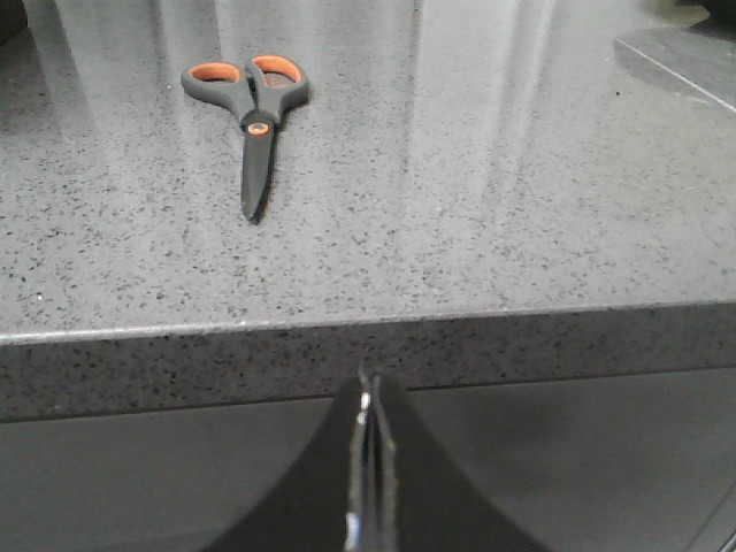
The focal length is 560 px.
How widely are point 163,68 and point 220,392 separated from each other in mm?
282

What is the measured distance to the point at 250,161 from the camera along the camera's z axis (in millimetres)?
279

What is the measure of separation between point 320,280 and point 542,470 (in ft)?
0.46

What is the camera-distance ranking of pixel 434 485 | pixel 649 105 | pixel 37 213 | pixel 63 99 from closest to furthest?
1. pixel 434 485
2. pixel 37 213
3. pixel 63 99
4. pixel 649 105

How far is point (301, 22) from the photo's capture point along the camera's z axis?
0.52 m

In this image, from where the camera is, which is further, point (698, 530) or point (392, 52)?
point (392, 52)

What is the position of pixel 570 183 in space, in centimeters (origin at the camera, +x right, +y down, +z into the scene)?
(10.1, -4.1, 28.9)

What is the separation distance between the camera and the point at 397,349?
21.0cm

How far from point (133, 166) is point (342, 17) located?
1.062ft

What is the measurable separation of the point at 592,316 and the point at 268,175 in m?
0.16

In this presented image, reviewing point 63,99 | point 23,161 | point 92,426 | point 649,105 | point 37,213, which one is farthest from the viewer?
point 649,105

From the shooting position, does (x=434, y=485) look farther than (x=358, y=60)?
No

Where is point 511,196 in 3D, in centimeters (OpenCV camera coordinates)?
(6.8, -3.3, 27.6)

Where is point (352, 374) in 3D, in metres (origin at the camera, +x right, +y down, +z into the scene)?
(-0.008, 0.042, 0.213)

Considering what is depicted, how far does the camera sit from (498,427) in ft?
0.79

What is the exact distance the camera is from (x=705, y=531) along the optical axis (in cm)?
31.6

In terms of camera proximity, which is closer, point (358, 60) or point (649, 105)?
point (649, 105)

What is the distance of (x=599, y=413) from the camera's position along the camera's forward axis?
24.6cm

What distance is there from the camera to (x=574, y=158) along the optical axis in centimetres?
31.4

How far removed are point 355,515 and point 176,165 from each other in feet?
0.83

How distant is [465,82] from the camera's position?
406 millimetres

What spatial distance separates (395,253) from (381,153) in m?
0.09

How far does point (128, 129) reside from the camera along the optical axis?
317mm
